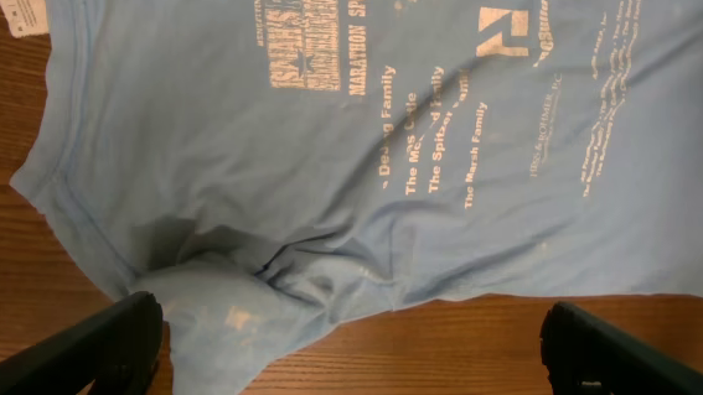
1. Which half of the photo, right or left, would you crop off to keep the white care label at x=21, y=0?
right
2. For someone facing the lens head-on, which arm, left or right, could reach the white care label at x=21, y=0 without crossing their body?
right
